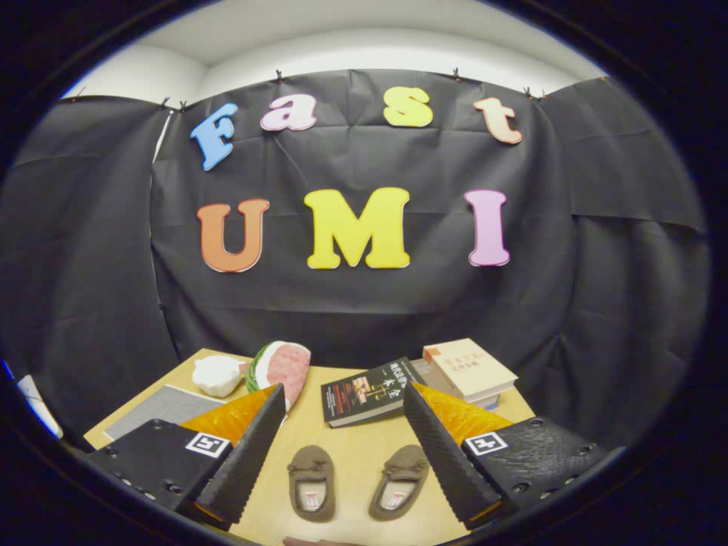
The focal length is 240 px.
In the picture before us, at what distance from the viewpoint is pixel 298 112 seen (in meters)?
0.744

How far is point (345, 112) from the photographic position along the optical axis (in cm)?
74.9

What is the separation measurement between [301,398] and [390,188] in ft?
2.679

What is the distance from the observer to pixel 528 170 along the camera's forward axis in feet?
2.347

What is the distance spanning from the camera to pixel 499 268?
795 mm

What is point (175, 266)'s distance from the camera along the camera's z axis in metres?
0.835

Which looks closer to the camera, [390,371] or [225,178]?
[390,371]

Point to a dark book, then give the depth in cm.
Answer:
(363,392), 54.2 cm

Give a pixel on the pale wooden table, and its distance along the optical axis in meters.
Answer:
[352, 440], 0.436 meters

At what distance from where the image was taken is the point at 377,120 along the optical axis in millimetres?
749

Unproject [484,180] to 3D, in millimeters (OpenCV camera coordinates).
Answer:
(448, -391, 758)

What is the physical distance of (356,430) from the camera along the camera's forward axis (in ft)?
1.554

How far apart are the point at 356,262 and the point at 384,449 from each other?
65.6cm

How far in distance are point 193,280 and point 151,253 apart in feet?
0.978

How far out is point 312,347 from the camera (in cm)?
87.7

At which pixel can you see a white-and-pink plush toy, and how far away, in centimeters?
(253,369), 54.8 centimeters

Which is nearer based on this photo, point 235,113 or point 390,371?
point 390,371

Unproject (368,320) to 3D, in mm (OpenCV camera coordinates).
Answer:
(16, 190, 845)

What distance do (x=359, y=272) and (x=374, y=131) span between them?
0.605m

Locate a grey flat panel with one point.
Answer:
[158,409]

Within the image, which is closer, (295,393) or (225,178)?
(295,393)
